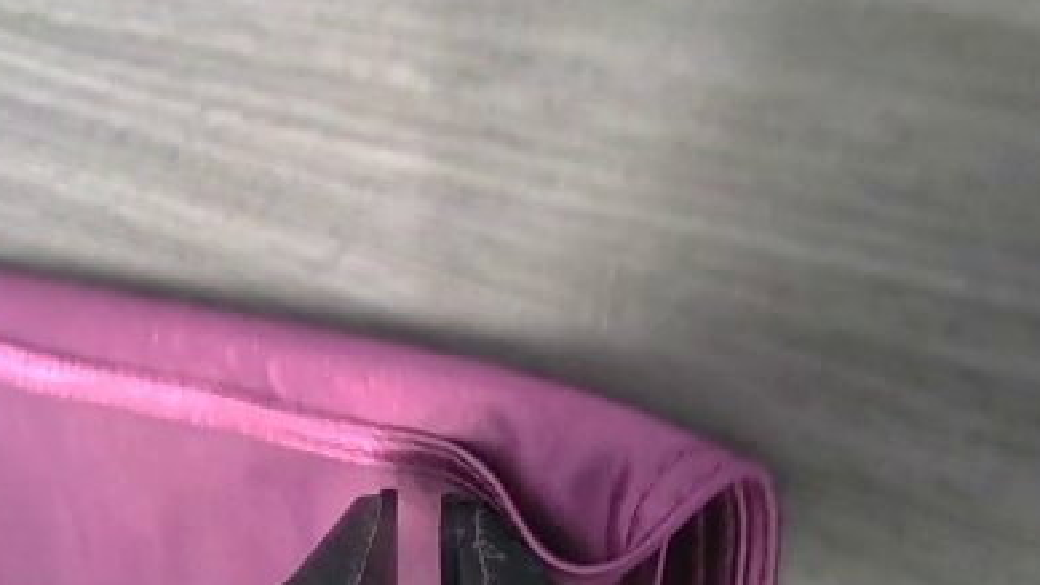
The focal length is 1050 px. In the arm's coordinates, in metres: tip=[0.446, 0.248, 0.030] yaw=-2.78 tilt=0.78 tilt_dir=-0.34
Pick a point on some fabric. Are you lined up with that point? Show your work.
Fabric: pixel (81, 471)
Going straight down, the gripper lands at: (442, 508)
Offset right in the image ≈ -0.093 m
Offset up in the image ≈ -0.023 m (measured parallel to the ground, though from here the point appears above the landing spot)
Image right, in the arm's axes = (cos(yaw), sin(yaw)) = (cos(-2.78), sin(-2.78)) = (-0.935, -0.354)
Image up, in the arm's axes = (-sin(yaw), cos(yaw)) = (0.354, -0.935)
Move = offset right * image right + offset up * image up = -0.093 * (-0.935, -0.354) + (-0.023) * (0.354, -0.935) = (0.079, 0.054) m
New position = tip + move = (0.446, 0.248) + (0.079, 0.054) = (0.525, 0.302) m
Length of the move = sqrt(0.079^2 + 0.054^2) = 0.096 m
Lined up (within 0.02 m)? 0.096 >= 0.02, so no
